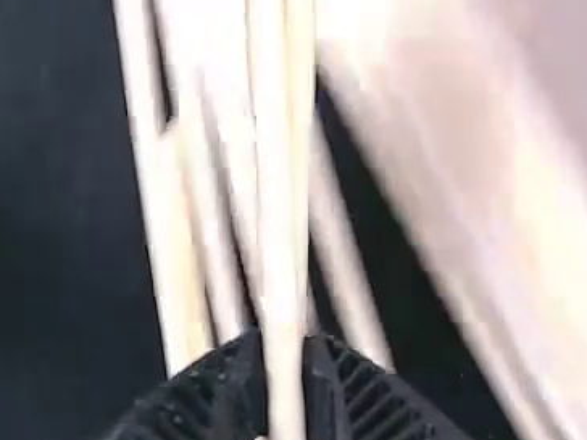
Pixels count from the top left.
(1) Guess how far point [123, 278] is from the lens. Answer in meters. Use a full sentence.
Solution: Point [123, 278] lies at roughly 0.192m from the camera.
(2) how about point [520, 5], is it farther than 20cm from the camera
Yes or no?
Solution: no
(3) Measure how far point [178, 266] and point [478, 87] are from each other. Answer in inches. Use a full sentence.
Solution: The direct distance between point [178, 266] and point [478, 87] works out to 3.6in.
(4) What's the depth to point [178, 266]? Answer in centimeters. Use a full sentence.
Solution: Point [178, 266] lies at roughly 19.1cm from the camera.
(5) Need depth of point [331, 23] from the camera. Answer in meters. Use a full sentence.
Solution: Point [331, 23] has a depth from the camera of 0.197m.
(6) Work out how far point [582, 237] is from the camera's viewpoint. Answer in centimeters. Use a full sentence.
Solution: The estimated depth of point [582, 237] from the camera is 18.6cm.
